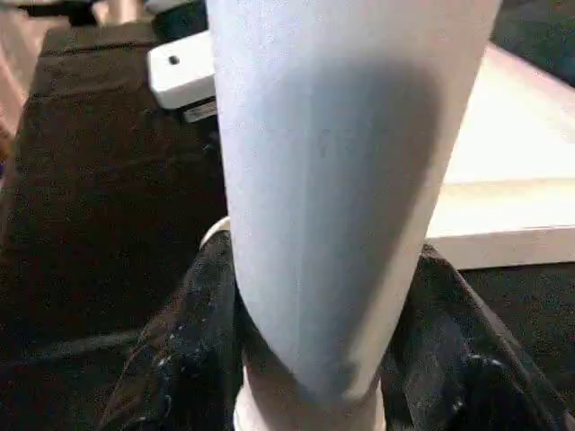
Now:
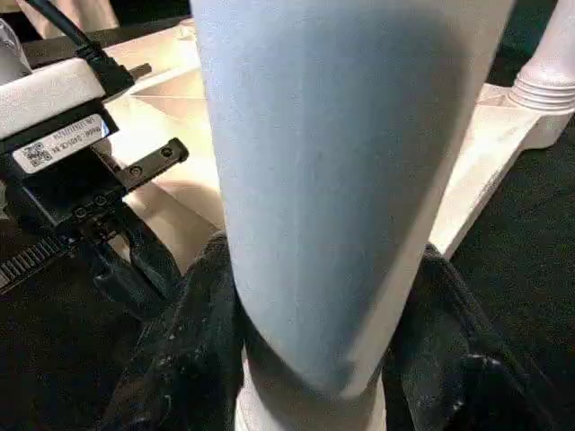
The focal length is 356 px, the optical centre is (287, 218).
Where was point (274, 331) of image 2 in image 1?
on the gripper
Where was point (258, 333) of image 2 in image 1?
on the gripper
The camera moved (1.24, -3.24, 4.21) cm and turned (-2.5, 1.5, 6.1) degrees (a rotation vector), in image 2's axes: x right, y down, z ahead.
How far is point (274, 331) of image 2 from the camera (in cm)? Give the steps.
Same point in image 1: it moves with the camera, so can't triangulate
Depth by eye ≈ 7.0 cm
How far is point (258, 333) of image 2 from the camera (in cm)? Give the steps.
Same point in image 1: it moves with the camera, so can't triangulate
Depth by eye ≈ 7.4 cm
